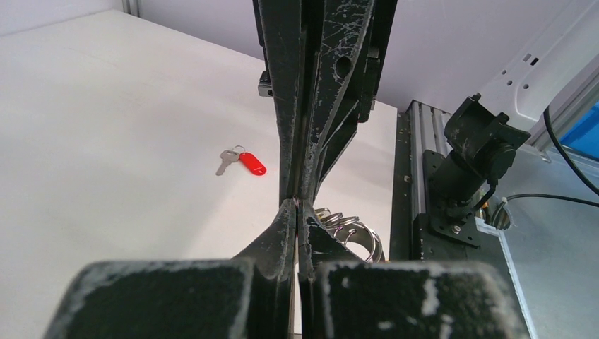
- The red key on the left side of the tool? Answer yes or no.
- Yes.
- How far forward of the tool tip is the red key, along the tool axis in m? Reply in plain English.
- In the pointing direction, the distance still to close between the jaws and the red key is 0.203 metres.
